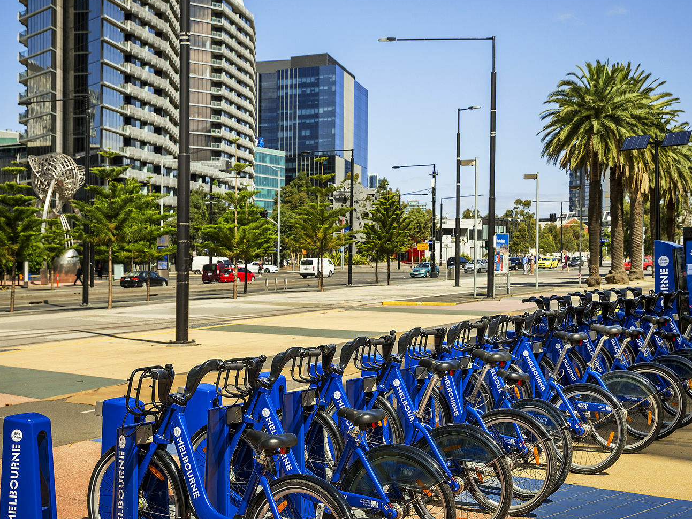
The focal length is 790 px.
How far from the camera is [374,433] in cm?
550

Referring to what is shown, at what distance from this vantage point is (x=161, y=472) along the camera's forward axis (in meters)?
4.53

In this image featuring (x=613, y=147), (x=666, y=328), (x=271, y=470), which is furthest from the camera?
(x=613, y=147)

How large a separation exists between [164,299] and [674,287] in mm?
27230

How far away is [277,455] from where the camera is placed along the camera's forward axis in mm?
4371

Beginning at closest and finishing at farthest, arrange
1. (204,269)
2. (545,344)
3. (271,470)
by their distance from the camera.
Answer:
(271,470) → (545,344) → (204,269)

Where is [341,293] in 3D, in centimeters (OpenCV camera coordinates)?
(-24, 171, 4004)

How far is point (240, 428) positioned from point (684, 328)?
8.11 metres

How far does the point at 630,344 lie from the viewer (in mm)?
9284

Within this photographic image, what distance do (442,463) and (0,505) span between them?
277cm

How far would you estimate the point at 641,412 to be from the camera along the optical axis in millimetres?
7048

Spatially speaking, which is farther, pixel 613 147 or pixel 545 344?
pixel 613 147

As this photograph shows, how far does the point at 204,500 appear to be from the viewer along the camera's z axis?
4416 millimetres

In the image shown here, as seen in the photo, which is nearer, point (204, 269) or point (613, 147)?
point (613, 147)

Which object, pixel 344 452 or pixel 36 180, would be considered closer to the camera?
pixel 344 452

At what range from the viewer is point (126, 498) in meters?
4.47

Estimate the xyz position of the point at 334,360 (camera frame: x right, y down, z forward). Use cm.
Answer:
(-21, 186, 1467)

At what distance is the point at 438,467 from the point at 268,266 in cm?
7148

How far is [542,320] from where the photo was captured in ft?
27.1

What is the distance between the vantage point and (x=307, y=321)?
895 inches

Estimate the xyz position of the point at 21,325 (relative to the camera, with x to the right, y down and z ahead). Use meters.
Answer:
(-9.50, 1.92, 23.25)

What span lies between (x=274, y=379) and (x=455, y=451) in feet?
4.11

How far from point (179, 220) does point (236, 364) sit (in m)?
10.2
